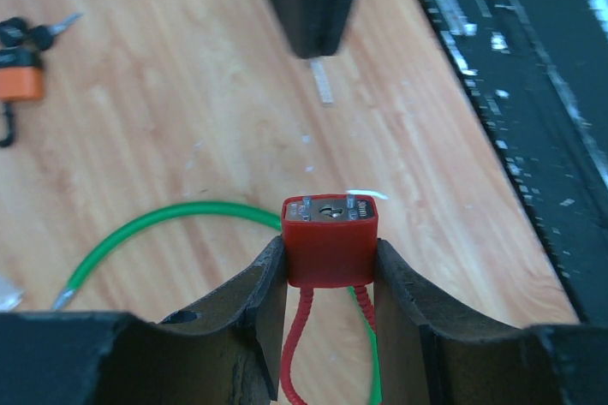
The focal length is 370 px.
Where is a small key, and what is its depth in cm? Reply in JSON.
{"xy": [43, 34], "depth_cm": 34.4}
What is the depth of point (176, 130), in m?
0.336
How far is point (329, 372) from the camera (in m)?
0.319
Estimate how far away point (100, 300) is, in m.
0.339
